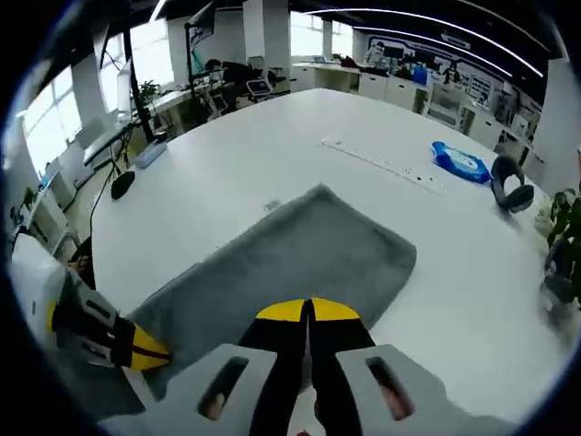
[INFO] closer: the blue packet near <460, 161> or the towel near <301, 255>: The towel
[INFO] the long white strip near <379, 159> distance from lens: 0.376 metres
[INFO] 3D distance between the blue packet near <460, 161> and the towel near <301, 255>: 0.464 metres
